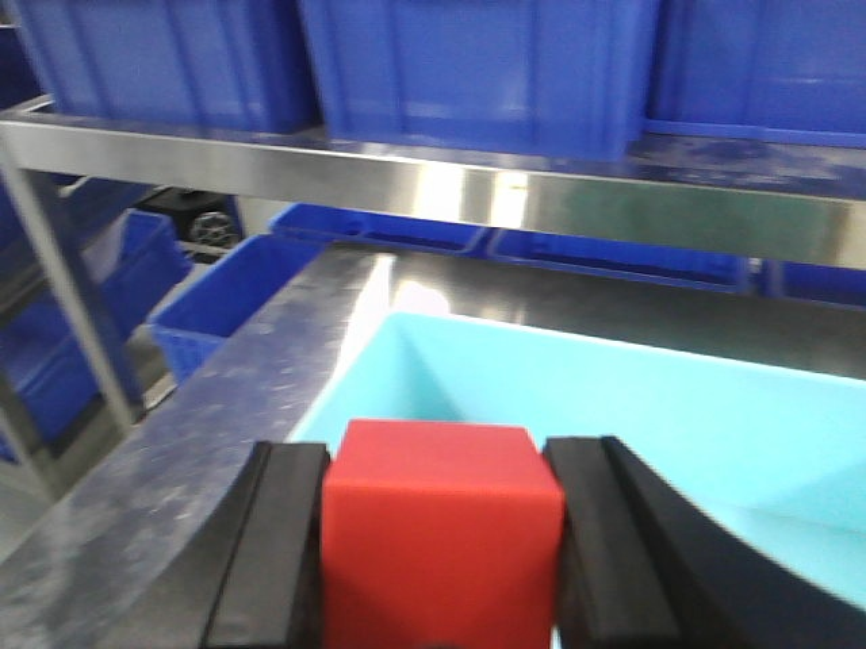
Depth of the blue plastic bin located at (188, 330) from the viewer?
111.5 centimetres
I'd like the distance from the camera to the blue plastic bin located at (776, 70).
63.8 centimetres
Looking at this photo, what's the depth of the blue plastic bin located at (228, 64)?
69.8 centimetres
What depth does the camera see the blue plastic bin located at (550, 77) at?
60.8 centimetres
